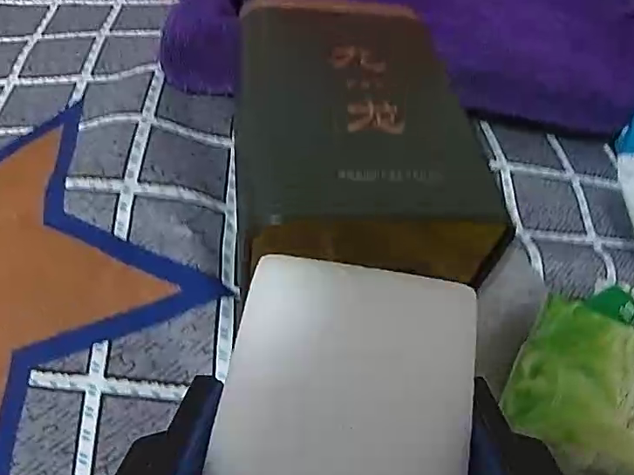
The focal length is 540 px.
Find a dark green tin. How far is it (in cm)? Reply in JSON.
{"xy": [361, 150], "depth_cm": 15.4}
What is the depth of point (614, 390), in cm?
15.4
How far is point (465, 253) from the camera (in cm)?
16.2
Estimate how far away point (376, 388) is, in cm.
10.4
